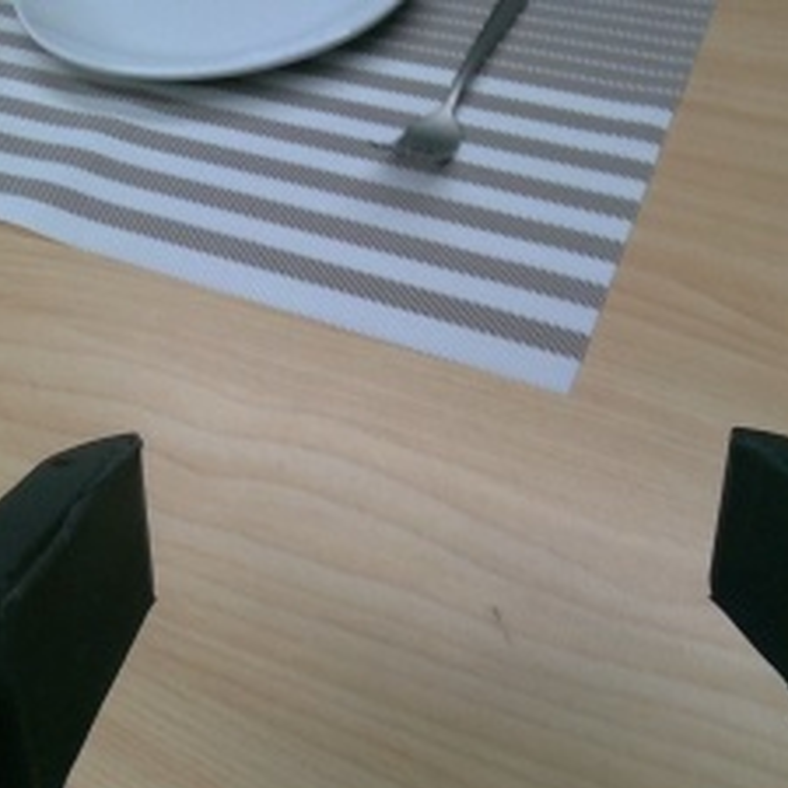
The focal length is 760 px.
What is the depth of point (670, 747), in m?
0.177
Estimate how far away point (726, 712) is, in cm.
18.1
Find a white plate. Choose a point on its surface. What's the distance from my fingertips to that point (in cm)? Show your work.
Where the fingertips would meet: at (429, 478), depth ≈ 11.2 cm
White plate: at (127, 40), depth ≈ 35.9 cm
Ahead = object depth − fingertip depth = 35.9 − 11.2 = 24.7 cm
Right of the fingertips ≈ -12.3 cm
Down from the fingertips ≈ -19.0 cm
Distance = √(ahead² + right² + down²) = √(24.7² + (-12.3)² + (-19.0)²) = 33.5 cm
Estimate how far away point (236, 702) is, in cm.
19.0
